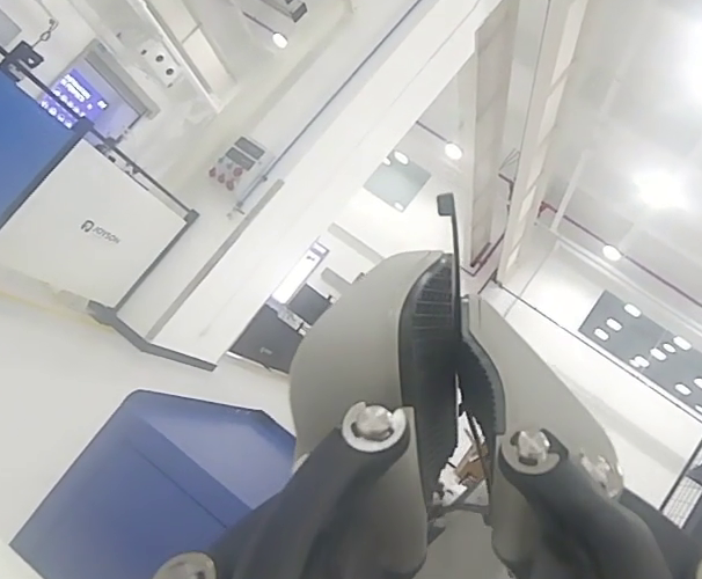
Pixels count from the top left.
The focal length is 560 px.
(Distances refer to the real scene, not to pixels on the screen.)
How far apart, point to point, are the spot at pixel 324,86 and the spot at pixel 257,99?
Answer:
2.0 feet
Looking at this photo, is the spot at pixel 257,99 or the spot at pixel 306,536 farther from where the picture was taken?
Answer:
The spot at pixel 257,99
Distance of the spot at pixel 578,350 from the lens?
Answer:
24.0 feet
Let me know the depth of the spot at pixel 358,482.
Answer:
0.3 feet
